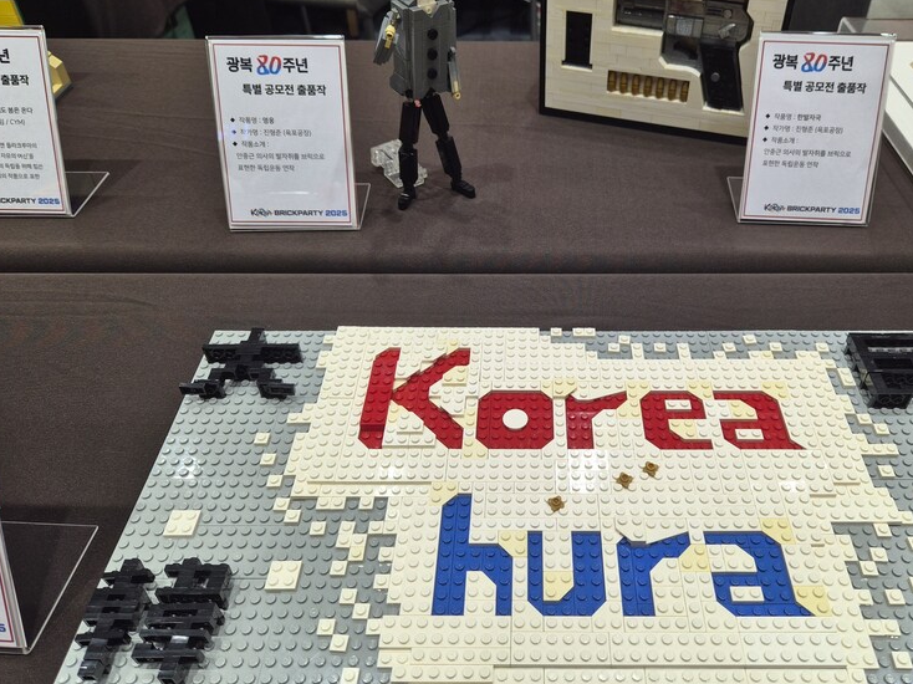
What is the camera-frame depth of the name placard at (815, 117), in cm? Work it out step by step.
Opposite edges: (828, 33), (802, 223)
True size across the view: about 16.1 cm
Size in the image = sqrt((828 - 802)^2 + (223 - 33)^2) = 192 px
Focal length: about 740 px
Distance from the camera = focal length * true size / size in the image = 740 * 16.1 / 192 = 62.1 cm
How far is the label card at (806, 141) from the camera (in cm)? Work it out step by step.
Opposite edges: (831, 33), (805, 224)
True size across the view: about 16.2 cm
Size in the image = sqrt((831 - 805)^2 + (224 - 33)^2) = 193 px
Distance from the camera = focal length * true size / size in the image = 740 * 16.2 / 193 = 62.1 cm
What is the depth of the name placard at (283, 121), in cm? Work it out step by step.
Opposite edges: (283, 38), (283, 229)
True size across the view: about 16.0 cm
Size in the image = 229 - 38 = 191 px
Distance from the camera = focal length * true size / size in the image = 740 * 16.0 / 191 = 62.0 cm
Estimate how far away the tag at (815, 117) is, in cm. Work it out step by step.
Opposite edges: (828, 33), (803, 223)
True size across the view: about 16.1 cm
Size in the image = sqrt((828 - 803)^2 + (223 - 33)^2) = 192 px
Distance from the camera = focal length * true size / size in the image = 740 * 16.1 / 192 = 62.1 cm
